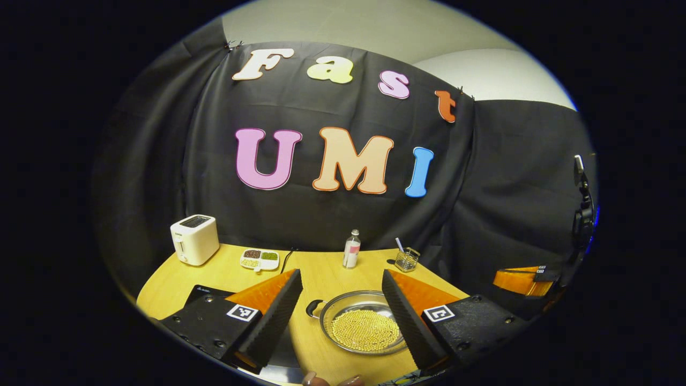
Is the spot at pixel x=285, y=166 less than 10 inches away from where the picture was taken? No.
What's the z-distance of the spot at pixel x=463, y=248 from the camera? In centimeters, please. Around 82.3 centimeters.
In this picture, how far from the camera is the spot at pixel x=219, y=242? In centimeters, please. Around 68.0 centimeters.
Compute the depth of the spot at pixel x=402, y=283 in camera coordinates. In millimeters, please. Around 118 millimeters.
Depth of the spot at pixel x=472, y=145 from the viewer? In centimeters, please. Around 81.9 centimeters.
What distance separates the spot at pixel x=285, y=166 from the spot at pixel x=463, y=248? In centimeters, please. Around 111.3 centimeters.
